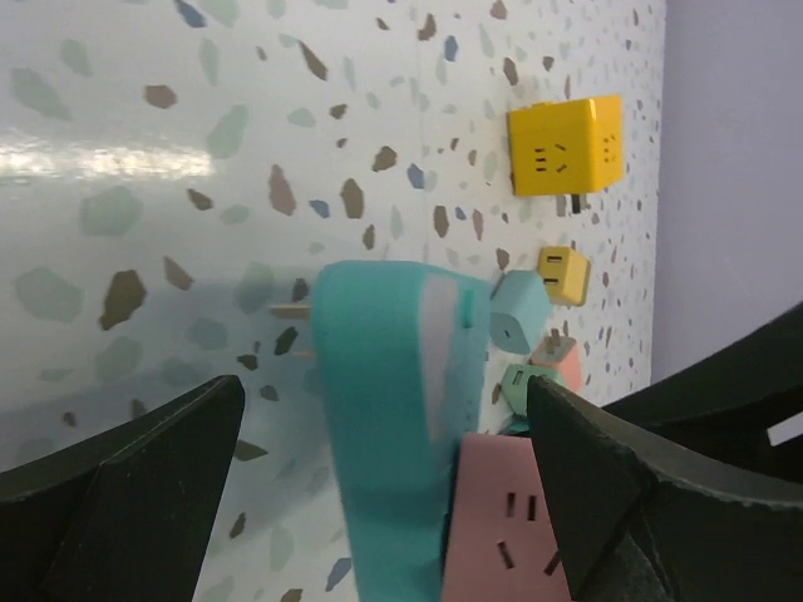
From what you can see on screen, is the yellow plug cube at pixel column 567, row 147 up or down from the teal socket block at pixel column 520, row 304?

up

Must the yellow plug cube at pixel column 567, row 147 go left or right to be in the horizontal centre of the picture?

left

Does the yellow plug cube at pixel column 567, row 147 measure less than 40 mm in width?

no

